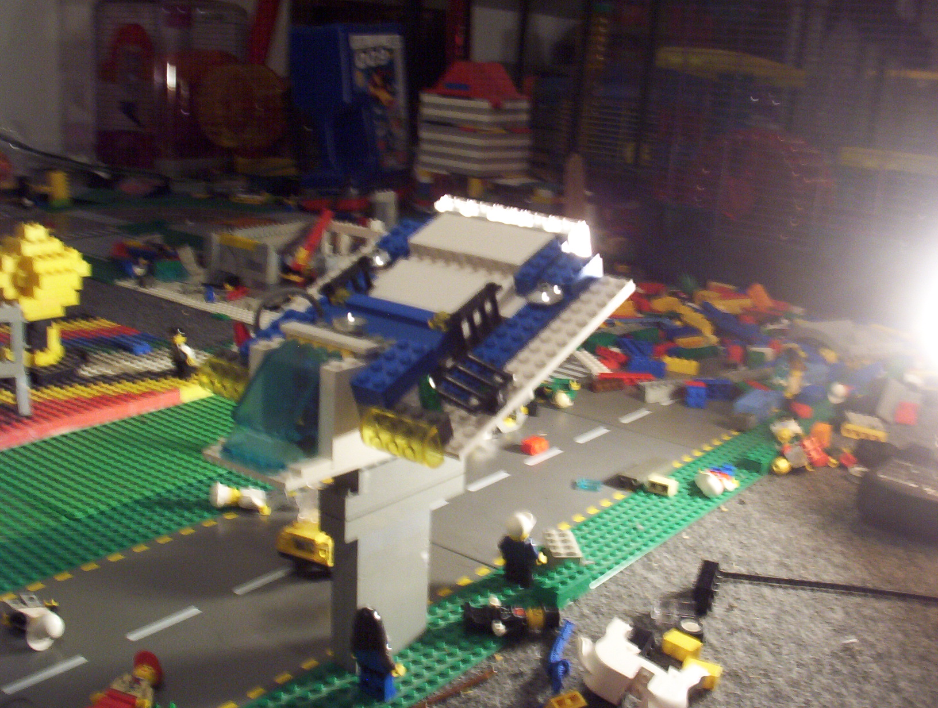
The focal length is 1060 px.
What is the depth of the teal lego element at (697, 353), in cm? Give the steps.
Endpoints: (668, 354), (719, 352)
True span ≈ 5.0 cm
Apparent span = √((719 − 668)² + (354 − 352)²) = 51 px
Depth = focal length × true span ÷ apparent span = 1060 × 5.0 ÷ 51 = 103.9 cm
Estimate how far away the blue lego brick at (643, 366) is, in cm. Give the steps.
Endpoints: (627, 362), (665, 370)
True span ≈ 3.5 cm
Apparent span = √((665 − 627)² + (370 − 362)²) = 39 px
Depth = focal length × true span ÷ apparent span = 1060 × 3.5 ÷ 39 = 95.1 cm
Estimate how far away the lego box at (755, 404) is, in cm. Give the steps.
Endpoints: (736, 400), (778, 408)
True span ≈ 3.5 cm
Apparent span = √((778 − 736)² + (408 − 400)²) = 43 px
Depth = focal length × true span ÷ apparent span = 1060 × 3.5 ÷ 43 = 86.3 cm
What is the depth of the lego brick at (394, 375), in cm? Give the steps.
Endpoints: (358, 403), (422, 345)
True span ≈ 3.3 cm
Apparent span = √((422 − 358)² + (403 − 345)²) = 86 px
Depth = focal length × true span ÷ apparent span = 1060 × 3.3 ÷ 86 = 40.7 cm
